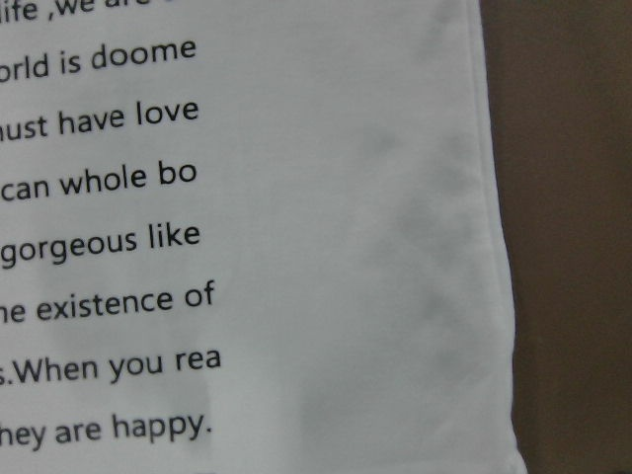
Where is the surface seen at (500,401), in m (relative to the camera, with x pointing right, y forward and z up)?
(0.063, 0.158, -0.057)

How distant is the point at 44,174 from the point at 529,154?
17.5cm

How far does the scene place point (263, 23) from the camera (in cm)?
16.4

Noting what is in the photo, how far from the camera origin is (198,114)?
0.165 metres

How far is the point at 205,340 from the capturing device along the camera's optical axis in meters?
0.163

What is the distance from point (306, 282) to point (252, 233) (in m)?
0.026

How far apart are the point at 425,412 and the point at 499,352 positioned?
33mm

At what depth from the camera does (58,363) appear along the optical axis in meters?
0.166

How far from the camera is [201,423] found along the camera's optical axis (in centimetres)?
16.3

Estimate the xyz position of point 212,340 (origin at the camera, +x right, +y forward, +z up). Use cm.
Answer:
(-3.7, 16.3, -3.7)

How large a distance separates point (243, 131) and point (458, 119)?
0.076 meters

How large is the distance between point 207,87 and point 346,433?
133 millimetres

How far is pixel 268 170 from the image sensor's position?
0.163 meters

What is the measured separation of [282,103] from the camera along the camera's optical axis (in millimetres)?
163

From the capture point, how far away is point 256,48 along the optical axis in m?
0.164

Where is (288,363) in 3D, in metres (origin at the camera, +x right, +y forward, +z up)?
(-0.010, 0.161, -0.045)

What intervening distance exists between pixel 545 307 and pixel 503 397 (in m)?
0.035

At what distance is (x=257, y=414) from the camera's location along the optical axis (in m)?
0.162
